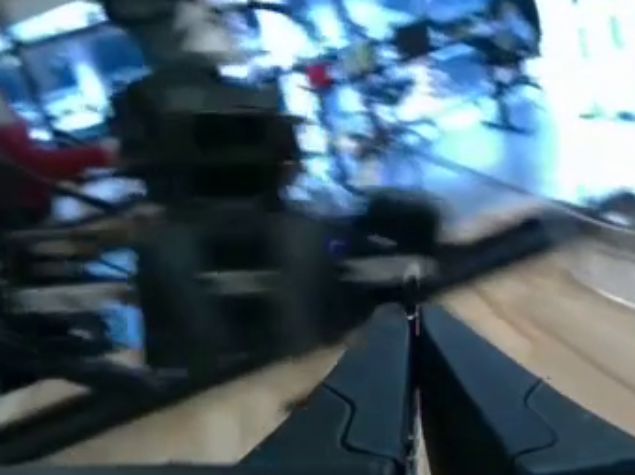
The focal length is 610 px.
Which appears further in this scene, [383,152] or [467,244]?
[383,152]

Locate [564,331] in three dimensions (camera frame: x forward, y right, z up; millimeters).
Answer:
(514, 214, -82)

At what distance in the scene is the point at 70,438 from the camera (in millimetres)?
605

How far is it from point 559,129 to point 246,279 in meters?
4.166

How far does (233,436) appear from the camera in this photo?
53.6 centimetres

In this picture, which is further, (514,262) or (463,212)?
(463,212)

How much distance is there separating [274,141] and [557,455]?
230mm

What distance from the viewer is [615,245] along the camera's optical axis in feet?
1.946

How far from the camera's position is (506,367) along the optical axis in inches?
3.06

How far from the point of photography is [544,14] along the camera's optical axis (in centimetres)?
448.5

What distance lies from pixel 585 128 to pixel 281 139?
406.2 cm

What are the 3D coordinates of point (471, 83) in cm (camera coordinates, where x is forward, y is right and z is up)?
(449.3, 115.7, 116.1)

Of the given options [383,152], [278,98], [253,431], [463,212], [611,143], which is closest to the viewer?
[278,98]

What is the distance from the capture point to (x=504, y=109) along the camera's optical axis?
455.3 centimetres

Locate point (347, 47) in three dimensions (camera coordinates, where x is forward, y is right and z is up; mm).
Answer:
(4224, 215, 1322)

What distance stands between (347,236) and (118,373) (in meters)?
0.422

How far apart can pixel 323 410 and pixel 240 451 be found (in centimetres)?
47.4

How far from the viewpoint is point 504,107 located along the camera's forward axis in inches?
179.12

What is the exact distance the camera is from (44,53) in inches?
122.49

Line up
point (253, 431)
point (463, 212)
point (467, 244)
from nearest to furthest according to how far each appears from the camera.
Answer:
point (253, 431) → point (467, 244) → point (463, 212)

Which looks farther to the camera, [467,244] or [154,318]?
[467,244]

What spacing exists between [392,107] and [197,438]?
398.5 cm

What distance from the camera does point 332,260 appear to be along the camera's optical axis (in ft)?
0.840
